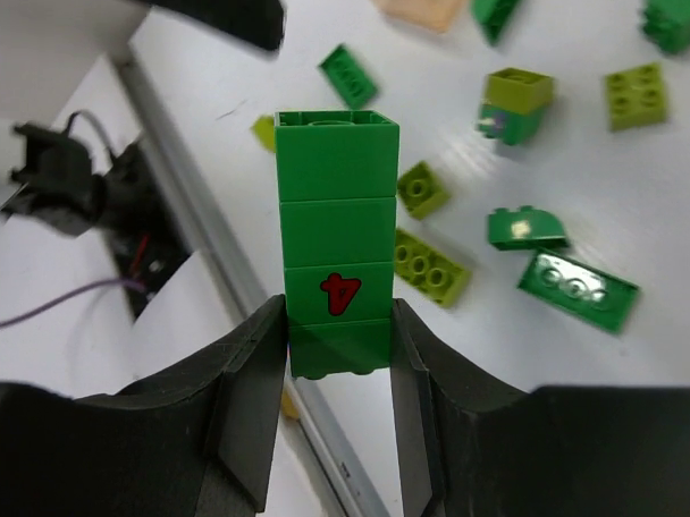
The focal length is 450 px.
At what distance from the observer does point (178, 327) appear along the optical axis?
0.47 meters

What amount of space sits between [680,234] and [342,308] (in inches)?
9.35

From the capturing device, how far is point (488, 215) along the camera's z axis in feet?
0.95

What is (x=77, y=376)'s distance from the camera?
0.55m

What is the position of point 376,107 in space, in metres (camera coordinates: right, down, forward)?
(0.027, -0.133, 0.387)

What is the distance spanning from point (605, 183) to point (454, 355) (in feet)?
0.81

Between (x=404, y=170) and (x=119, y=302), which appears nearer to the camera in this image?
(x=404, y=170)

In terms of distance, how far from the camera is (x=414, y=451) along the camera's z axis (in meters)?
0.08

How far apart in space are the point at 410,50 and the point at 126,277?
0.41 m

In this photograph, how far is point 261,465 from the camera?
4.11 inches

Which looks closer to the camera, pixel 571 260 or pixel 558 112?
pixel 571 260

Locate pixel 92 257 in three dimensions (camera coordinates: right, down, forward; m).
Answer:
(-0.326, -0.001, 0.579)

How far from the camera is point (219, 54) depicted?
1.693ft

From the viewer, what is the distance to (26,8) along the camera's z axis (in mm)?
565

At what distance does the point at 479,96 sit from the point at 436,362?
30.0cm

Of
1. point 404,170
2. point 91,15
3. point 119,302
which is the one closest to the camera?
point 404,170

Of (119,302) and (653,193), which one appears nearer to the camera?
(653,193)

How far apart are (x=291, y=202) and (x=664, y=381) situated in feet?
0.84

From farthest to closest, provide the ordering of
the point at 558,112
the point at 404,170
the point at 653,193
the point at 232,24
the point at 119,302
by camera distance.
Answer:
the point at 119,302
the point at 404,170
the point at 558,112
the point at 653,193
the point at 232,24

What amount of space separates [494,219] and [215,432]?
25.0cm

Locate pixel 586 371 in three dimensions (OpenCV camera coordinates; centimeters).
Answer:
(14.9, 7.0, 27.1)

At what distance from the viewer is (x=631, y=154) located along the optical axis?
27.6cm

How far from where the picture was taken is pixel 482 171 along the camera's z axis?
326mm
